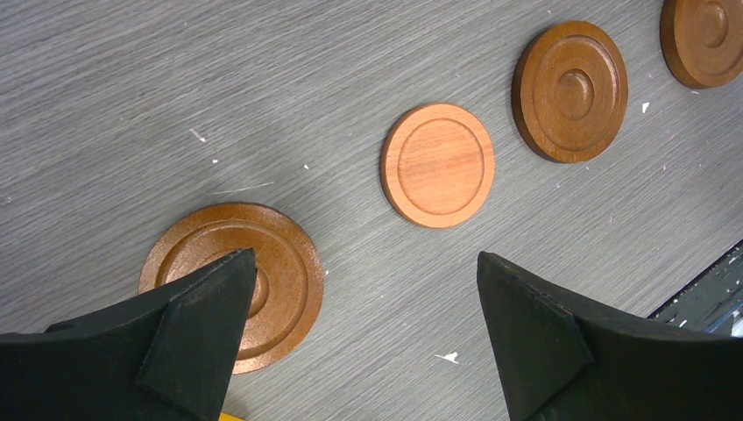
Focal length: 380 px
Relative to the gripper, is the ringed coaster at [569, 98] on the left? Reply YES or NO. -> NO
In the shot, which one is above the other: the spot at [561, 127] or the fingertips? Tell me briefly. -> The spot at [561, 127] appears above the fingertips in the shot.
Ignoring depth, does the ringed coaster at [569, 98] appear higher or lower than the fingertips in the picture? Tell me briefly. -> The ringed coaster at [569, 98] is higher in the picture.
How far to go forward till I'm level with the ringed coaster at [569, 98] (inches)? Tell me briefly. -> Roughly 7.1 in.
